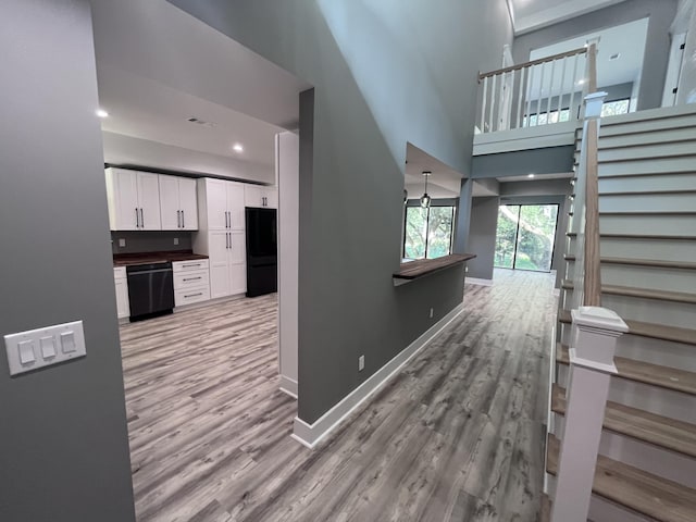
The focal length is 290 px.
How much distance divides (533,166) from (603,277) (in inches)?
104

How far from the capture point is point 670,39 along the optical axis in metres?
5.28

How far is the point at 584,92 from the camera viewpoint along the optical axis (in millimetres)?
3758

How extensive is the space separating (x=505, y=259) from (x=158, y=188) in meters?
10.4

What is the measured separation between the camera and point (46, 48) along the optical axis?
0.82 meters

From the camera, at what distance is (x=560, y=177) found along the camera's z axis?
6012mm

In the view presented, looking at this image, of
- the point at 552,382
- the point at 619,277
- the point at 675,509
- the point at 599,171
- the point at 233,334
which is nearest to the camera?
the point at 675,509

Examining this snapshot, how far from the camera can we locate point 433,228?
33.8 ft

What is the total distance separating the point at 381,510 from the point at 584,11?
9507mm

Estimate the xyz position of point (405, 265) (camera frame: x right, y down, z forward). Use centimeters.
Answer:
(64, 5, 320)

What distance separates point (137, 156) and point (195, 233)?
153 cm

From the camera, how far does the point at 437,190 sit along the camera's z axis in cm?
698

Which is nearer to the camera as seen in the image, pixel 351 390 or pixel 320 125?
pixel 320 125

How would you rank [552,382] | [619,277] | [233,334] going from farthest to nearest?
[233,334] > [552,382] > [619,277]

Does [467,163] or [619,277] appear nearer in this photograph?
[619,277]

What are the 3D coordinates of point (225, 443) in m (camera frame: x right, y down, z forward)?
(-0.83, 1.23, 1.93)

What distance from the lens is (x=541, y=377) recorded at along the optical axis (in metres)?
2.90

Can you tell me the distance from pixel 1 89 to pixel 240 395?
2.34 m

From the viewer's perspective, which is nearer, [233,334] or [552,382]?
[552,382]

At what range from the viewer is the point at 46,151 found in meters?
0.83

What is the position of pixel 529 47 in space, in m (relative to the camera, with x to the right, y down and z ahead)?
(4.41, -5.20, 6.95)

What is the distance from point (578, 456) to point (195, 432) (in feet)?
7.28

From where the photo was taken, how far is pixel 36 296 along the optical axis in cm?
85
